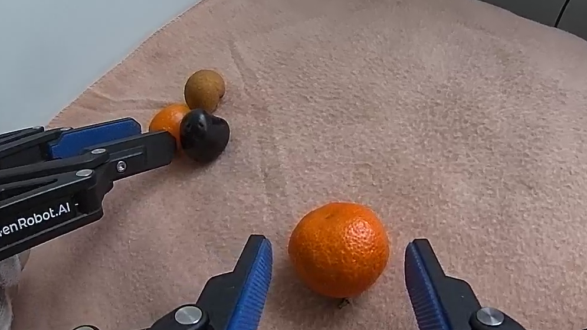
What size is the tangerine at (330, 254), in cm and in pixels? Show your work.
Actual size ~ 3.6 cm
Edge pixels: (296, 272), (384, 228)
Size in the image = sqrt((384 - 296)**2 + (272 - 228)**2) = 98 px
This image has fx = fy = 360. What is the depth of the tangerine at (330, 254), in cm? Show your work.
Distance = focal length * actual size / size in the image = 360 * 3.6 / 98 = 13.2 cm
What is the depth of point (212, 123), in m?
0.180
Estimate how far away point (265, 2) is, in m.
0.276
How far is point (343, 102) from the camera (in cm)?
19.8
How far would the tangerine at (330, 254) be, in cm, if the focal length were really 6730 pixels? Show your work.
Distance = focal length * actual size / size in the image = 6730 * 3.6 / 98 = 247.2 cm
